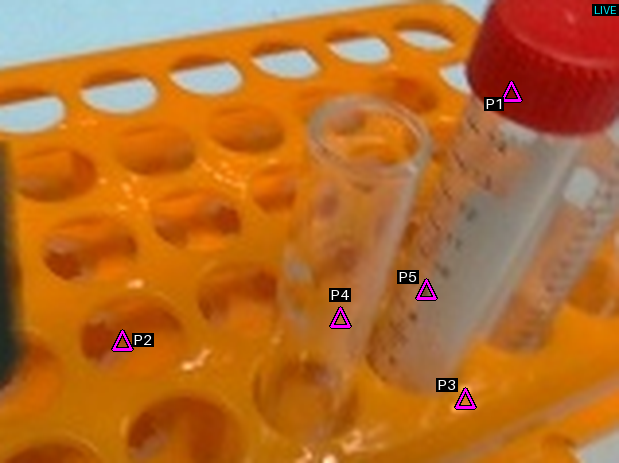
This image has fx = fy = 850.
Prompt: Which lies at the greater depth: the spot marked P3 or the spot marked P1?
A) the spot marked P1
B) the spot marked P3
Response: B

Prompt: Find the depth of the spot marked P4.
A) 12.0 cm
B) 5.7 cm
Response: A

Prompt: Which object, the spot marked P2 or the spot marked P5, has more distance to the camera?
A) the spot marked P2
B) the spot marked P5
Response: A

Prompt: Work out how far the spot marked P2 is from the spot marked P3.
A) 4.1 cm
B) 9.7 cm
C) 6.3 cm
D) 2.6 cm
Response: C

